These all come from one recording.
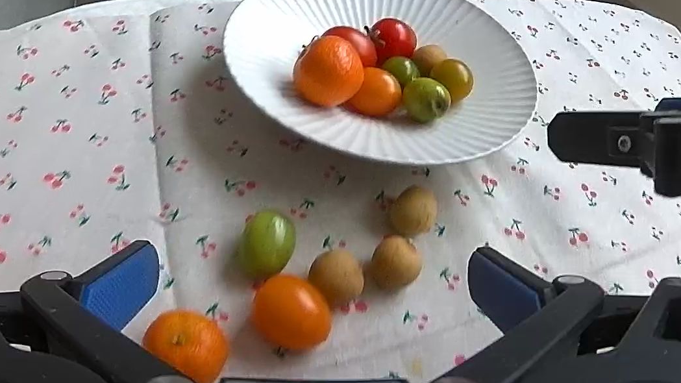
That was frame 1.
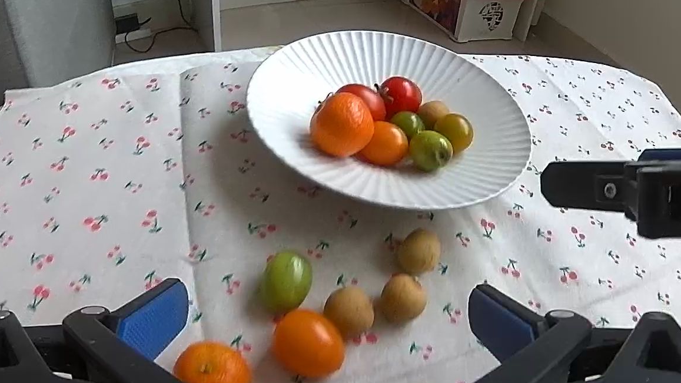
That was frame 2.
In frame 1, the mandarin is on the left.
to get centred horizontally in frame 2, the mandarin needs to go right.
